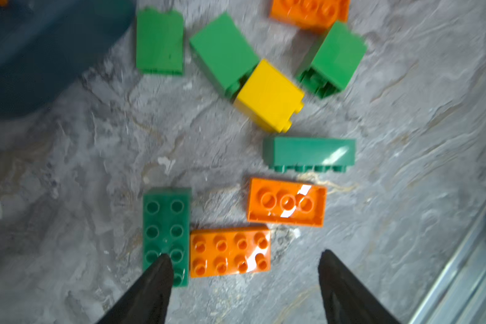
From what you can see on screen, is the dark teal plastic tub seen at 26,46 up or down from the small yellow plastic brick seen at 268,100?
up

The small yellow plastic brick seen at 268,100 is fixed in place. Closer to the camera or farther from it: which way does the dark teal plastic tub seen at 26,46 have to go to reach it?
farther

Tell me whether the large green brick seen at 334,56 has to head closer to the camera or farther from the camera to reach the dark teal plastic tub seen at 26,46.
closer

Where the large green brick seen at 334,56 is the reference, is the dark teal plastic tub seen at 26,46 right or left of it in the photo?
left

Hey, how would you shift the large green brick seen at 334,56 so it ends up where the oblong orange plastic brick seen at 283,202 is? Use the camera's left/right, up/down and forward/back.
0.034 m left, 0.106 m down and 0.021 m forward

The dark teal plastic tub seen at 26,46: which way does the small yellow plastic brick seen at 268,100 have to move to get there, right or left?
left

